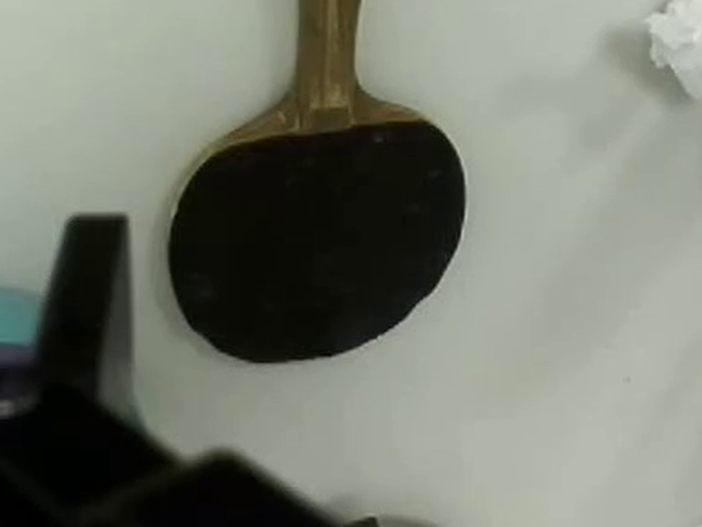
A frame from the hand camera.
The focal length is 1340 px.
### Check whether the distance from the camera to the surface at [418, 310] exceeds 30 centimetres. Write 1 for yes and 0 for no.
1

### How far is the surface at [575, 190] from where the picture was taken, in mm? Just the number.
667

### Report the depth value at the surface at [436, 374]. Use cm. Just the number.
73

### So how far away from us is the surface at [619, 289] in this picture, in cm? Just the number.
73

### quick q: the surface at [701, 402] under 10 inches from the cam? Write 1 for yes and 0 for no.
0

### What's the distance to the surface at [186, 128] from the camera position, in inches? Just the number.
22

